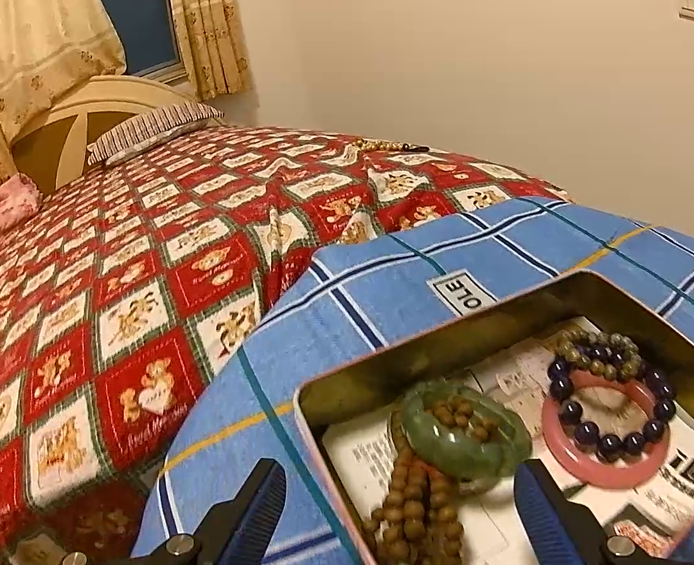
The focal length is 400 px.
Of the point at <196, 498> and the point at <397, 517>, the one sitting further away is the point at <196, 498>.
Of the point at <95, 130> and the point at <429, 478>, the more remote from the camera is the point at <95, 130>.
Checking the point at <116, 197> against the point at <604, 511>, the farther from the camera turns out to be the point at <116, 197>.
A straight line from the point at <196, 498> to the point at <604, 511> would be 20.4 cm long.
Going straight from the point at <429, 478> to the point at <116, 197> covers 102.4 cm.
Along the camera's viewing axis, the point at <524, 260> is 30.4 cm out.
